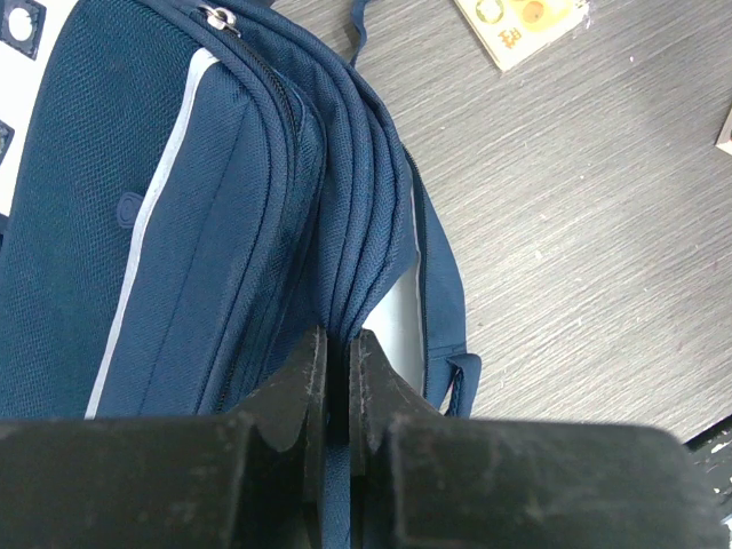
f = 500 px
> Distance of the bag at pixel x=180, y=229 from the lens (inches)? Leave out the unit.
6.2
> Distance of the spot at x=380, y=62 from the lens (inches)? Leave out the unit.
14.5
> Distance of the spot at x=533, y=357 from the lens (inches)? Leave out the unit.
15.2
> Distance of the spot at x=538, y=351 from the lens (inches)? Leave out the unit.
15.2
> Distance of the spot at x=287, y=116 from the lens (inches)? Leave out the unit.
5.5
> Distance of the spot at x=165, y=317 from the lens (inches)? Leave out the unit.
6.3
